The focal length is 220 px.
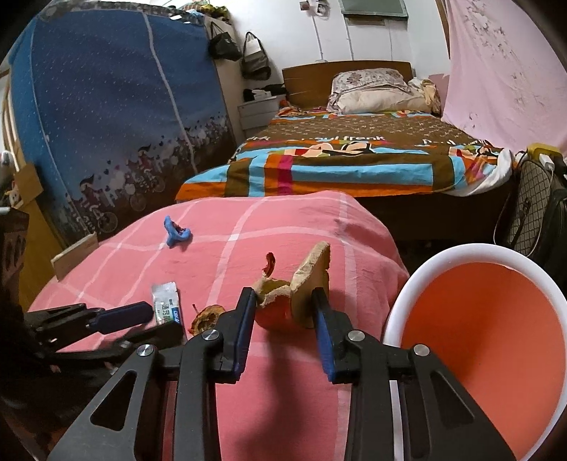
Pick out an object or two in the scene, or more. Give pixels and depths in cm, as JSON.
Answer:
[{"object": "apple core", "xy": [277, 309], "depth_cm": 10.9}, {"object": "pillow", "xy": [372, 90], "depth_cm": 151.3}, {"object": "bed", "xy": [354, 158], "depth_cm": 56.3}, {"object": "blue fabric wardrobe", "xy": [114, 115], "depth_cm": 68.0}]

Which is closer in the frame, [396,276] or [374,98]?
[396,276]

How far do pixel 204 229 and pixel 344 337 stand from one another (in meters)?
0.199

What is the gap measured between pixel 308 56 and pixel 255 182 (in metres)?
2.208

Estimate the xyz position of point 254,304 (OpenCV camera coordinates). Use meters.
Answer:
(-0.015, 0.038, 0.108)

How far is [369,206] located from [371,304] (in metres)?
0.469

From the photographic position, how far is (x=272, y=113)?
193.1 centimetres

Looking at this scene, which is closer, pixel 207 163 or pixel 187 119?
pixel 187 119

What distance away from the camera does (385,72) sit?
4.760 feet

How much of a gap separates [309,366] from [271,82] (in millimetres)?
2681

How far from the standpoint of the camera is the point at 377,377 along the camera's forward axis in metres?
0.053

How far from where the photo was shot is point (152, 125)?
0.915 metres

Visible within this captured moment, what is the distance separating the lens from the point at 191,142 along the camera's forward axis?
4.053 ft

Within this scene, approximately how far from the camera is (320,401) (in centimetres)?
9.1

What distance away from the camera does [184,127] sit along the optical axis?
1.160 metres

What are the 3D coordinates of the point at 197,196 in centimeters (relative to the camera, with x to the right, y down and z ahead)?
(-26.5, -10.7, 64.3)

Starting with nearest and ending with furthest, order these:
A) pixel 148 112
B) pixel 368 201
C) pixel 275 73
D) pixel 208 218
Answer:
pixel 208 218 → pixel 368 201 → pixel 148 112 → pixel 275 73

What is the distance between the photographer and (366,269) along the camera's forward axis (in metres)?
0.165
